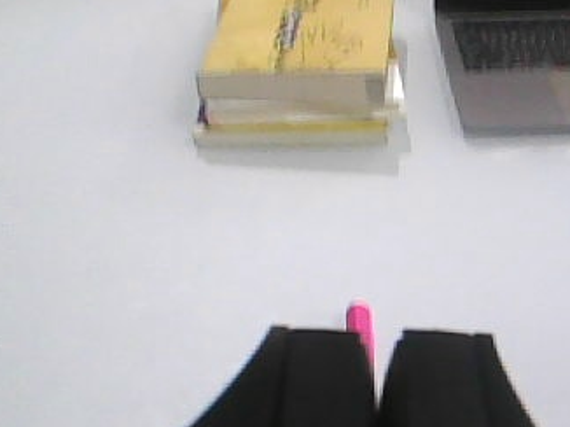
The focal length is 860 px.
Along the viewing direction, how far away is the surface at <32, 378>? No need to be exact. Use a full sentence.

The surface at <32, 378> sits 52cm from the camera.

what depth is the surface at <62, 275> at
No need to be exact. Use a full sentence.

The camera's distance to the surface at <62, 275> comes out to 59cm.

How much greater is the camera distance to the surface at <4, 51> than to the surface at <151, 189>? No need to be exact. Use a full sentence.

Taking the surface at <151, 189> as the reference, the surface at <4, 51> is farther away by 17cm.

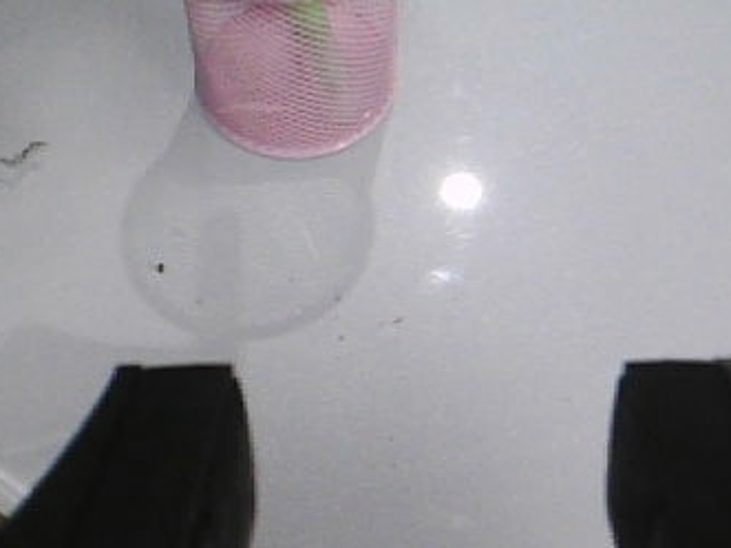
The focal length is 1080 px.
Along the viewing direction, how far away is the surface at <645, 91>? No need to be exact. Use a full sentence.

The surface at <645, 91> sits 44cm from the camera.

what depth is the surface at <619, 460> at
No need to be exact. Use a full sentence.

The camera's distance to the surface at <619, 460> comes out to 11cm.

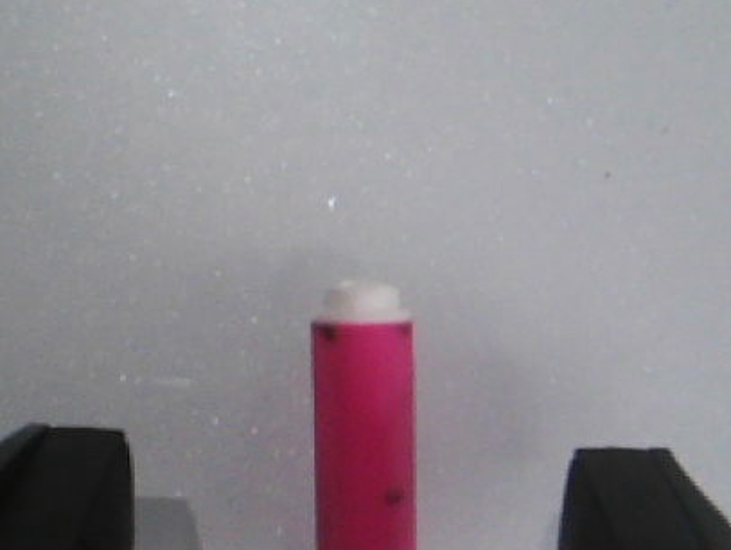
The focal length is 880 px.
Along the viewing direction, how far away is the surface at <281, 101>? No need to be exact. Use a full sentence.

The surface at <281, 101> sits 15cm from the camera.

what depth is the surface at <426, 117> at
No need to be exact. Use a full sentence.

The camera's distance to the surface at <426, 117> comes out to 15cm.

